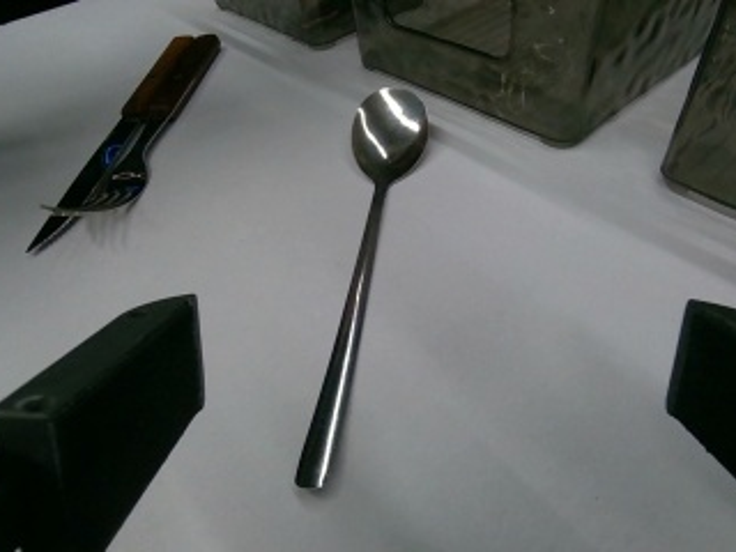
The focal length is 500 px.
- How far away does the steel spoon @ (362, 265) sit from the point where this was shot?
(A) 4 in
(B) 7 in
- (B)
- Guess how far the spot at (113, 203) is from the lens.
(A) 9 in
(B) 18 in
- (A)
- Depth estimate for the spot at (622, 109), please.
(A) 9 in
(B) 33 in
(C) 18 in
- (A)
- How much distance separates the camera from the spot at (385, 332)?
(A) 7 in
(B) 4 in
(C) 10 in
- (A)
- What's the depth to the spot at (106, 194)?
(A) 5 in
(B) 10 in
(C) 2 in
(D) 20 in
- (B)
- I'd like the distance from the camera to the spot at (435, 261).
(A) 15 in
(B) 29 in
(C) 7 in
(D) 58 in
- (C)
